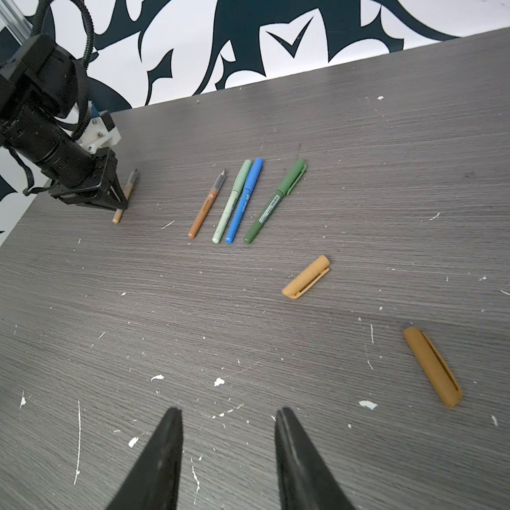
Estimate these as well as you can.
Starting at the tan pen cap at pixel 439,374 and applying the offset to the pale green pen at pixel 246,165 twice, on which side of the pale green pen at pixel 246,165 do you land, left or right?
Left
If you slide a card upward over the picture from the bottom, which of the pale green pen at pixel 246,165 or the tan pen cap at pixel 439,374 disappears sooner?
The tan pen cap
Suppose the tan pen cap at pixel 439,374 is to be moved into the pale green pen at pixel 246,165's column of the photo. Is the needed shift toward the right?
No
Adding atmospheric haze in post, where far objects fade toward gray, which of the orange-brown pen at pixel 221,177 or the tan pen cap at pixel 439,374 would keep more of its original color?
The tan pen cap
